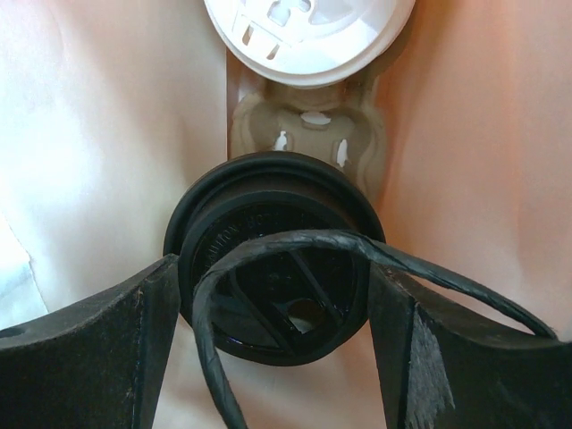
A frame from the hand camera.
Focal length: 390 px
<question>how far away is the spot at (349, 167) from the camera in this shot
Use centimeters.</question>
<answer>Around 18.4 centimeters.</answer>
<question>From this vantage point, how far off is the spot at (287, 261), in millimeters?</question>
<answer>Approximately 141 millimeters.</answer>
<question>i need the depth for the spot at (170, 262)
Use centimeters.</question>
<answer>Somewhere near 13.5 centimeters.</answer>
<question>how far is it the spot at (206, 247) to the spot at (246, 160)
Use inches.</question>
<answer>The distance is about 1.4 inches.</answer>
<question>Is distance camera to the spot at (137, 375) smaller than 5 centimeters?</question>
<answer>Nope</answer>
